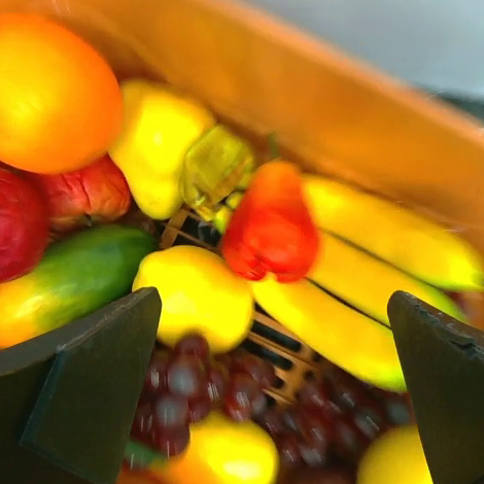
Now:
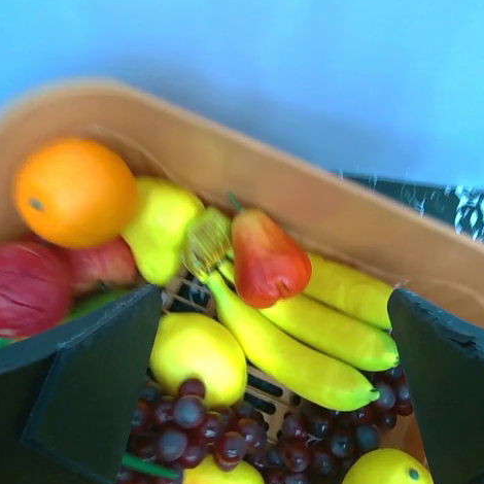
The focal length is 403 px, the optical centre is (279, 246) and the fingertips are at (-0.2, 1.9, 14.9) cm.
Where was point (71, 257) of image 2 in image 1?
[42, 184]
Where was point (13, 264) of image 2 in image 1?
out of view
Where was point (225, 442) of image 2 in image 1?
[231, 397]
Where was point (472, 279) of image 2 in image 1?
out of view
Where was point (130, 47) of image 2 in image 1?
out of view
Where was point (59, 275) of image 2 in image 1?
[26, 208]
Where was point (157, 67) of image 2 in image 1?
out of view
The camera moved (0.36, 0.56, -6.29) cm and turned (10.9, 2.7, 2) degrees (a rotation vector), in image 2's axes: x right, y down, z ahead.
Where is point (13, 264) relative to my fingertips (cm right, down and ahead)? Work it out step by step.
Match in image 1: out of view, so can't triangulate
Estimated depth ≈ 25.3 cm
Right of the camera ≈ -16.9 cm
Down from the camera ≈ 1.1 cm
Offset = (right, down, depth) - fingertips = (-16.9, 1.1, 25.3) - (-0.2, 1.9, 14.9) = (-16.7, -0.8, 10.4) cm
If I closed now, would that point be between the fingertips? no
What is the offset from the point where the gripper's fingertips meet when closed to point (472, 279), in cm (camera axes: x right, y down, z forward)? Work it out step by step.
Match in image 1: out of view, so can't triangulate
Estimated depth ≈ 27.8 cm
Right of the camera = (x - centre x) · depth / focal length = (472 - 279) · 27.8 / 403 = 13.3 cm
Down from the camera = (y - centre y) · depth / focal length = (279 - 246) · 27.8 / 403 = 2.3 cm
Offset = (right, down, depth) - fingertips = (13.3, 2.3, 27.8) - (-0.2, 1.9, 14.9) = (13.5, 0.4, 12.9) cm
If I closed now, would that point be between the fingertips? no
